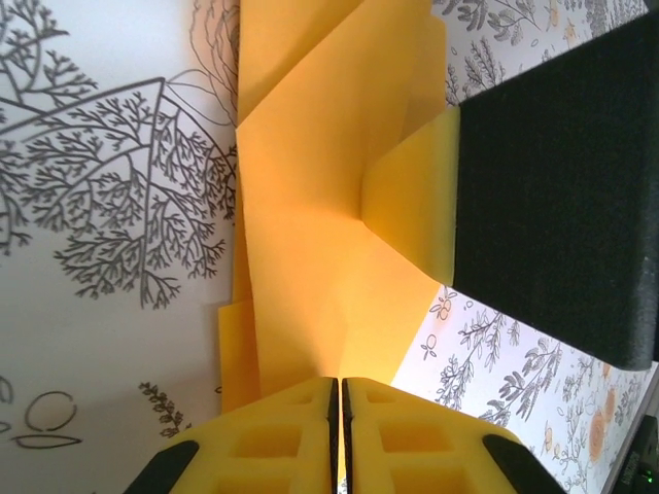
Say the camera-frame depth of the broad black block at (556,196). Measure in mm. 64 mm, roughly.
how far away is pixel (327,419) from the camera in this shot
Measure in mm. 69 mm, roughly.
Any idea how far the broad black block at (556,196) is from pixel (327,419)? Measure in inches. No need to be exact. Roughly 2 in.
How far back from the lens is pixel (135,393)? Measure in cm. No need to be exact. It's roughly 8 cm from the lens.
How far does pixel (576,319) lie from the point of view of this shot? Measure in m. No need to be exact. Looks like 0.06 m.
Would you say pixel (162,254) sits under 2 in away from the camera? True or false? False
